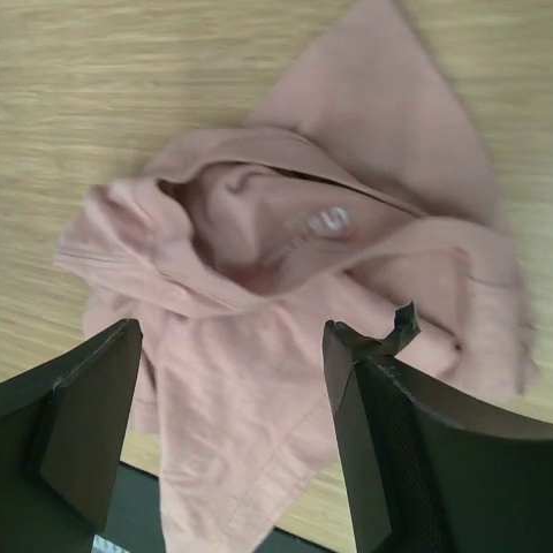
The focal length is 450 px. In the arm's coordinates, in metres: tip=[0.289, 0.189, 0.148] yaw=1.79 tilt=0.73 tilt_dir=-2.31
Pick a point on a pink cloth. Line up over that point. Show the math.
Pink cloth: pixel (347, 206)
Where the gripper would land: (307, 271)
Offset right in the image ≈ 0.009 m
Offset up in the image ≈ 0.028 m
Image right, in the arm's axes = (cos(yaw), sin(yaw)) = (cos(1.79), sin(1.79)) = (-0.217, 0.976)
Image up, in the arm's axes = (-sin(yaw), cos(yaw)) = (-0.976, -0.217)
Move = offset right × image right + offset up × image up = 0.009 × (-0.217, 0.976) + 0.028 × (-0.976, -0.217) = (-0.029, 0.003) m
Target = tip + move = (0.289, 0.189) + (-0.029, 0.003) = (0.260, 0.192) m
Distance to move = √((-0.029)² + 0.003²) = 0.029 m
Already lined up (within 0.02 m)? 0.029 ≥ 0.02, so no
